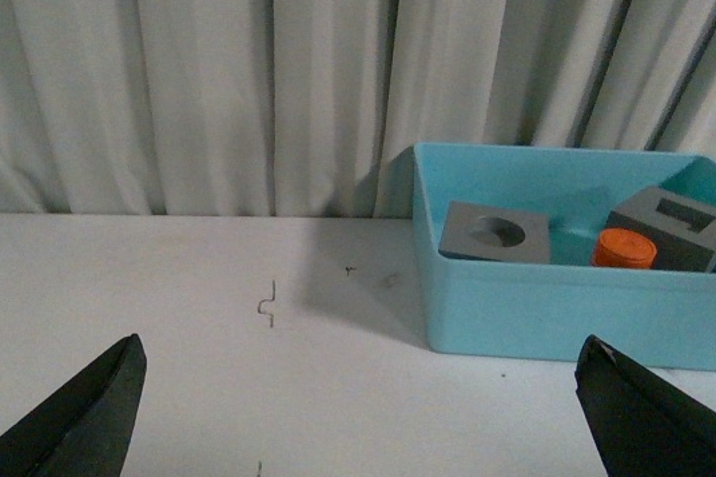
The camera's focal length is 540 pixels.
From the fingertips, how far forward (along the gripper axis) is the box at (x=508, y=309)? 25.7 centimetres
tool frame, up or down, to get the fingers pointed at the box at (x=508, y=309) down
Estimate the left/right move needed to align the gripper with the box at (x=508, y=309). right by 15.6 centimetres
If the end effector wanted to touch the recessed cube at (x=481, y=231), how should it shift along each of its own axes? right by 15.7 centimetres, down by 17.6 centimetres, forward by 34.4 centimetres
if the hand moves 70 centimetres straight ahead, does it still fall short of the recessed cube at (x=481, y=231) no
